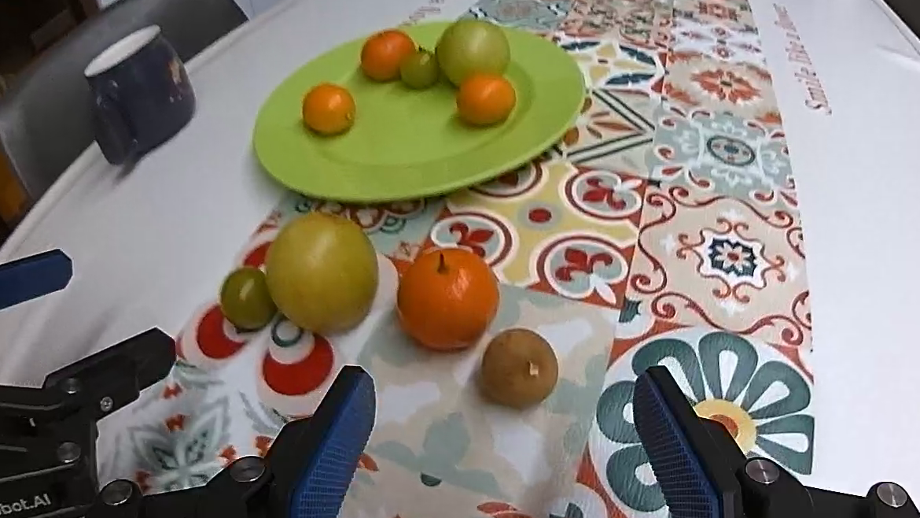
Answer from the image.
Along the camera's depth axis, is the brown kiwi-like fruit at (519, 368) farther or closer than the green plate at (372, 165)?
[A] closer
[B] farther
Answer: [A]
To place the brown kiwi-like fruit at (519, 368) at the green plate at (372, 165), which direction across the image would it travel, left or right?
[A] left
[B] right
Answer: [A]
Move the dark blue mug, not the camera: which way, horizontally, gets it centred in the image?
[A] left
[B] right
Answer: [B]
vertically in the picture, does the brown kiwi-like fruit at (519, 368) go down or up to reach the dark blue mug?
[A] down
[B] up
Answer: [B]
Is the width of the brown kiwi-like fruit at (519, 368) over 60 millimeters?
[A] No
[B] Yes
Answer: [A]
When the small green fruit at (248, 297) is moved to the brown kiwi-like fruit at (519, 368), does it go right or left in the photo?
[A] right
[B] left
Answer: [A]
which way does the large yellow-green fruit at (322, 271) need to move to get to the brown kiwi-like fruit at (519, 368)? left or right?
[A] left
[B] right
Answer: [B]
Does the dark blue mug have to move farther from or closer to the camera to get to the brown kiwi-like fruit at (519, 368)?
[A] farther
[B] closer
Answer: [B]
